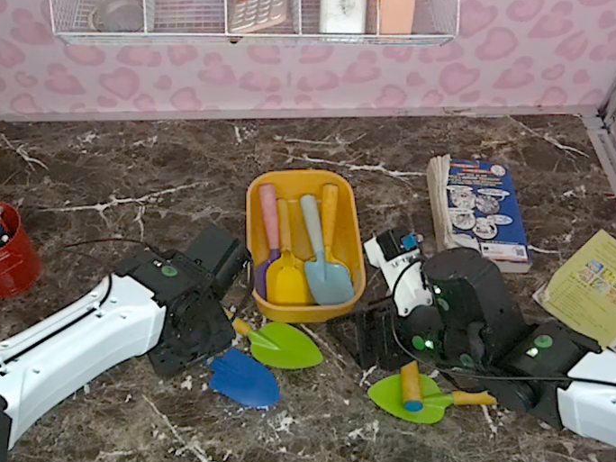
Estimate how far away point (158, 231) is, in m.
1.080
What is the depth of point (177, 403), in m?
0.900
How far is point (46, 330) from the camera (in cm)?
52.4
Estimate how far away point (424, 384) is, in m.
0.908
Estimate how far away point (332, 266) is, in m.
1.016
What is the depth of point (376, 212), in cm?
109.5
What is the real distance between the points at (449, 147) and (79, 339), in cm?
83.4
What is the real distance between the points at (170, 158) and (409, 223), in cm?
42.1
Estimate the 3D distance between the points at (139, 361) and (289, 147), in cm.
45.8
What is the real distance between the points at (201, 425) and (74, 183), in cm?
47.1
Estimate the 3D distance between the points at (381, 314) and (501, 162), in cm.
54.5
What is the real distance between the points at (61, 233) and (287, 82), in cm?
47.7
